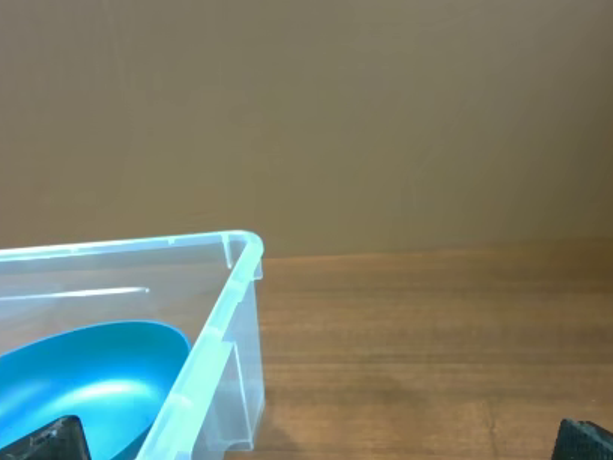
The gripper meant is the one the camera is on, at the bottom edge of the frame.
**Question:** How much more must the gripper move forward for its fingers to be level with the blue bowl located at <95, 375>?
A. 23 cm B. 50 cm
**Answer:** A. 23 cm

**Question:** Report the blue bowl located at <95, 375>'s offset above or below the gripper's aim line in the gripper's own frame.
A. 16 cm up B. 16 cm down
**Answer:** B. 16 cm down

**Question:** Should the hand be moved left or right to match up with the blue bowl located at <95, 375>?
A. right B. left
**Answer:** B. left

